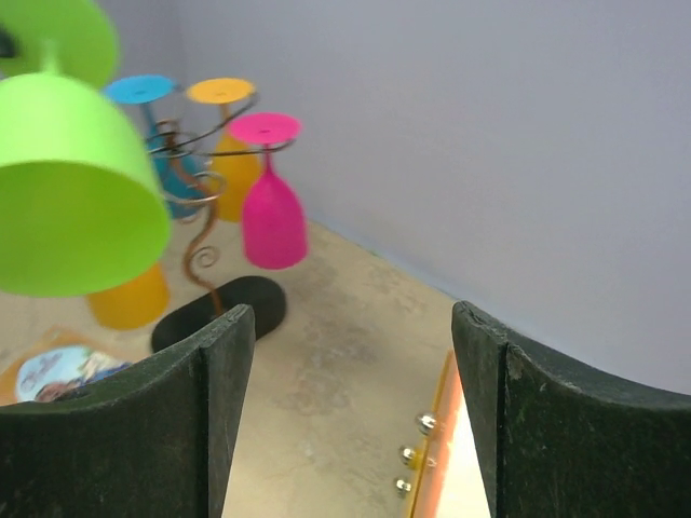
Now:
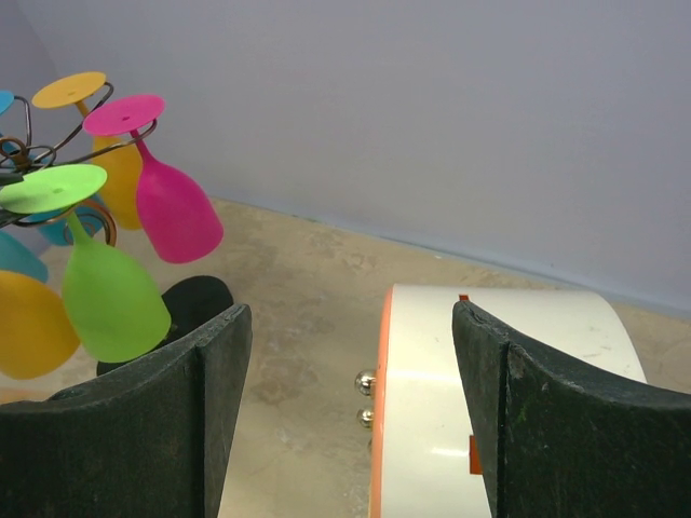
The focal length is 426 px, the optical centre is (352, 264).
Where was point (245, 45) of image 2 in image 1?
[366, 86]
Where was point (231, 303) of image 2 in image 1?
[285, 311]
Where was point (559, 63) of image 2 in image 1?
[657, 180]
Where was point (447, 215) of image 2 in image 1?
[506, 285]
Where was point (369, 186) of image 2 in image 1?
[440, 238]
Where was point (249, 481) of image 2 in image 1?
[268, 483]
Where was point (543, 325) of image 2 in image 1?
hidden
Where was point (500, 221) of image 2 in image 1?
[556, 305]
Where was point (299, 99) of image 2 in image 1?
[400, 145]
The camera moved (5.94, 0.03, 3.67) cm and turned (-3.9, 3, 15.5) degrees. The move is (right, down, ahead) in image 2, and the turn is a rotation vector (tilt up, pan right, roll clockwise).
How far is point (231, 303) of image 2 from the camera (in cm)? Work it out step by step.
In image 1: (285, 311)
Lens distortion: small
Without the rotation = (285, 311) rotated by (3.9, -3, -15.5) degrees = (274, 302)
Parallax in x = 274 - 231 = 43 px
Pixels from centre = 274 - 352 = -78 px
Depth = (focal length · move right - pixels from centre · move ahead) / parallax = (426 · 5.94 - (-78) · 3.67) / 43 = (2530.44 - (-286.26)) / 43 = 2816.7 / 43 = 65.5 cm
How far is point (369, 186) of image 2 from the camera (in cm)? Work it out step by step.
In image 1: (440, 238)
Lens distortion: small
Without the rotation = (440, 238) rotated by (3.9, -3, -15.5) degrees = (404, 190)
Parallax in x = 404 - 369 = 35 px
Pixels from centre = 404 - 352 = 52 px
Depth = (focal length · move right - pixels from centre · move ahead) / parallax = (426 · 5.94 - 52 · 3.67) / 35 = (2530.44 - 190.84) / 35 = 2339.6 / 35 = 66.8 cm
